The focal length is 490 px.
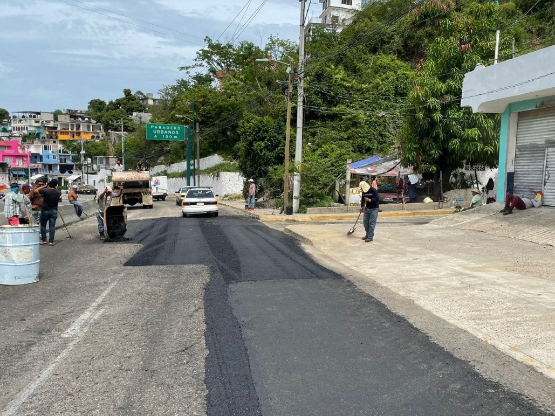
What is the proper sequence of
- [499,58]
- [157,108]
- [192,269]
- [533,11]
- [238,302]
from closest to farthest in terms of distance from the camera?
[238,302], [192,269], [499,58], [533,11], [157,108]

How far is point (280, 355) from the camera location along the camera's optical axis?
5.14 m

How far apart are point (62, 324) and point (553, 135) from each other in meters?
15.6

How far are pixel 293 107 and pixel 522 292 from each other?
33.4 meters

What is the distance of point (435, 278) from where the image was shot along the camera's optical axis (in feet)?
29.9

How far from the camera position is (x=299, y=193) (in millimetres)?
25242

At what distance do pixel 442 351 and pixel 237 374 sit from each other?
2.30 m

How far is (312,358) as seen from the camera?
16.7ft

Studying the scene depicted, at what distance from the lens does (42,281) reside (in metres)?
8.79

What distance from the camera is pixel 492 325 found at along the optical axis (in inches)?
247

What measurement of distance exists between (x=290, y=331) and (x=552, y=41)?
37.4 metres

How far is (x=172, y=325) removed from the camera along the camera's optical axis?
20.2 feet

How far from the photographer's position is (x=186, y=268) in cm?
1014

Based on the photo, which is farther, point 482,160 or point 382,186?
point 382,186

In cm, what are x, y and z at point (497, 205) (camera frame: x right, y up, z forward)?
(798, 9, 1769)

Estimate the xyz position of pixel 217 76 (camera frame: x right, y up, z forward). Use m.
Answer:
(-8.28, 18.25, 67.82)

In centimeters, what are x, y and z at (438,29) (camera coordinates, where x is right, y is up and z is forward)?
(943, 1042, 2855)

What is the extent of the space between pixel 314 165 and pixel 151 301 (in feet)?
62.7

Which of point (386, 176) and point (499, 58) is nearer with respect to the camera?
point (499, 58)

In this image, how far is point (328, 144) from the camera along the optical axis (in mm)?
32193

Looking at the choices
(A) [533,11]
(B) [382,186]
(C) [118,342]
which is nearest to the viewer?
(C) [118,342]

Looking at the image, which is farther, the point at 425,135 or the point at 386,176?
the point at 386,176

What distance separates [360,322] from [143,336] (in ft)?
8.96
